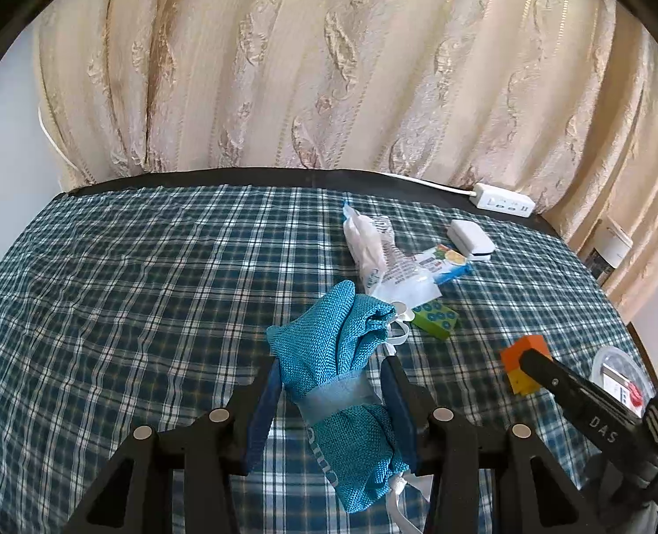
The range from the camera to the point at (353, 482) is 0.077 metres.
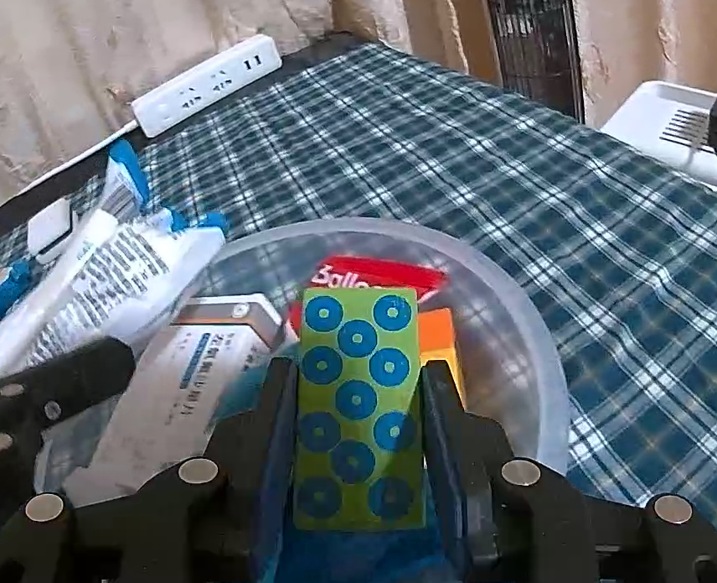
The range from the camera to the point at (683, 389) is 0.169 metres.
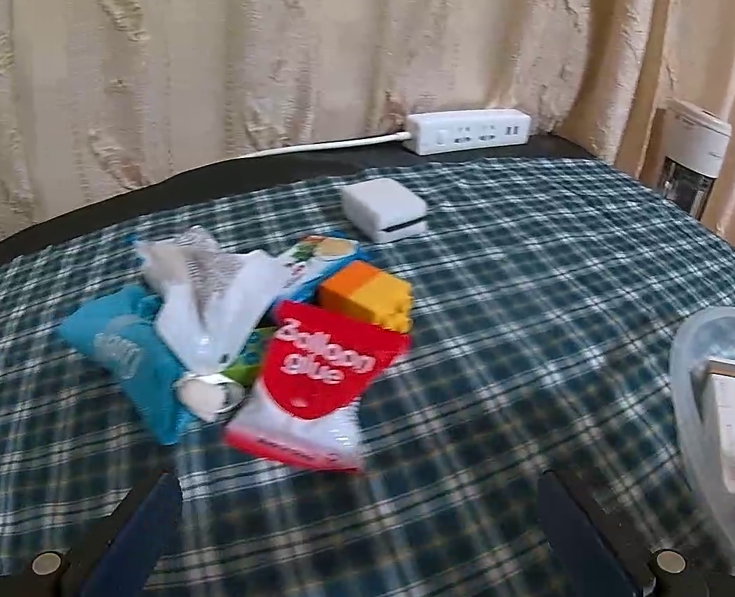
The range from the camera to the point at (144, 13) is 0.308 metres.
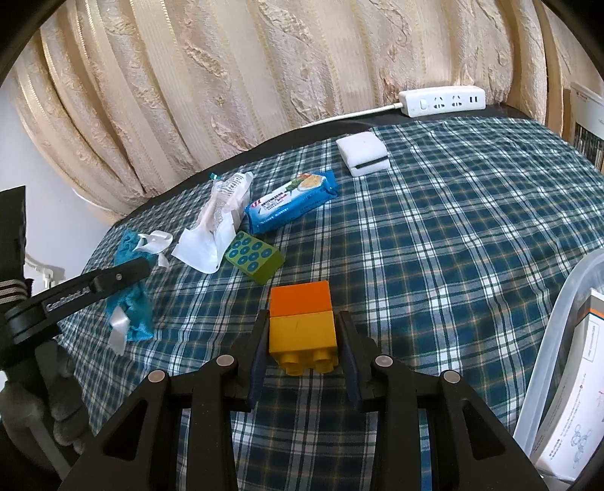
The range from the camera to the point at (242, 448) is 0.099 metres.
